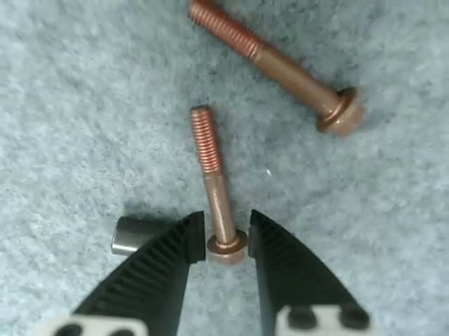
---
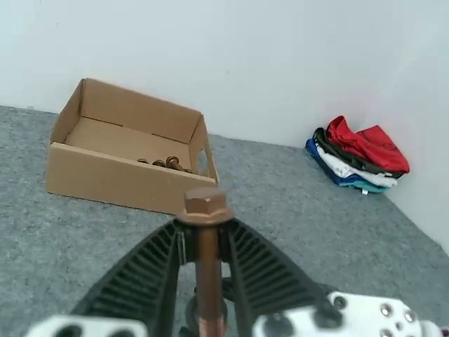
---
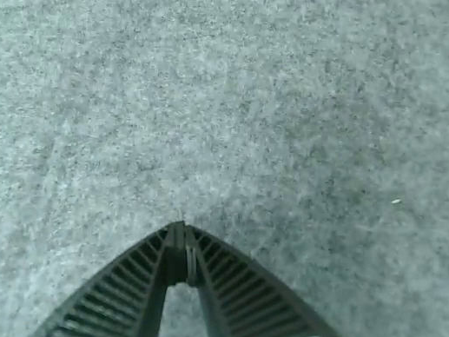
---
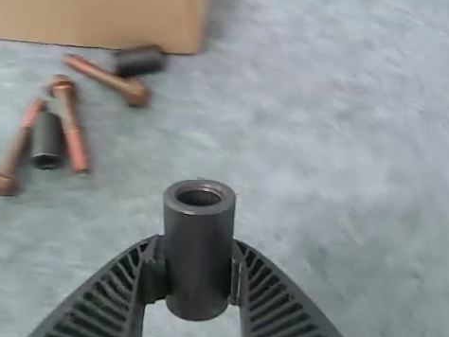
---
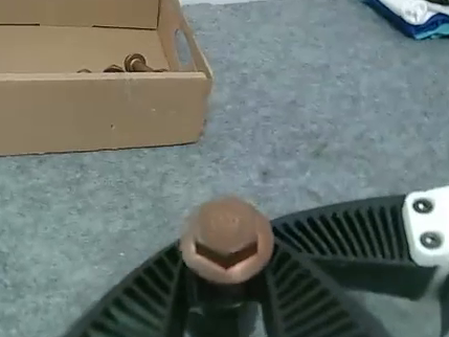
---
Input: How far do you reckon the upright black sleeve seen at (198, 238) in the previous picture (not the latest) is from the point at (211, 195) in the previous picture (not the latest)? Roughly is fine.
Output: 16 millimeters
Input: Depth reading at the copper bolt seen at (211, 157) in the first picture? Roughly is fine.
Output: 133 millimeters
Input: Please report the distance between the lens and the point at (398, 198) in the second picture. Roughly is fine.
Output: 708 millimeters
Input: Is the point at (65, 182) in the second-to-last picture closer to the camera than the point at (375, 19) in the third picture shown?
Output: no
